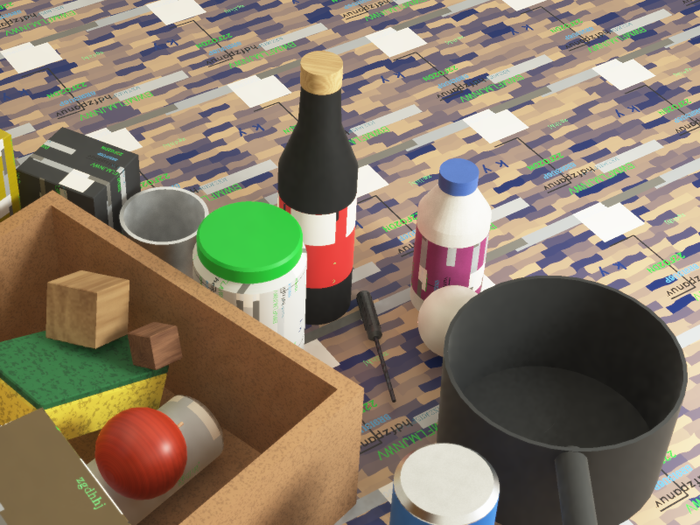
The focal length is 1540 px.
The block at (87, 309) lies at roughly 105.2 cm from the camera.
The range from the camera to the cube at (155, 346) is 105.1 cm.
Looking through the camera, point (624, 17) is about 156.7 cm away.
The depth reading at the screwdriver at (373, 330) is 120.4 cm.
